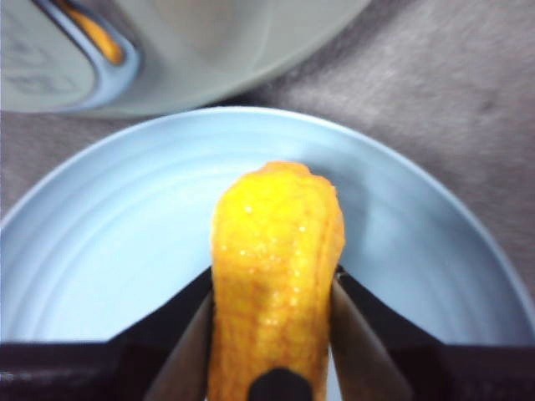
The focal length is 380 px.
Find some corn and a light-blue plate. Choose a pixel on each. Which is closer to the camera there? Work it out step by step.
Corn: at (277, 225), depth ≈ 10.4 cm
Light-blue plate: at (109, 236), depth ≈ 15.9 cm
Compare the depths: 10.4 < 15.9
Closer to the camera: corn
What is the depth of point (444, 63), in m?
0.169
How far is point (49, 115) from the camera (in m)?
0.182
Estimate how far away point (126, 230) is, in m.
0.160
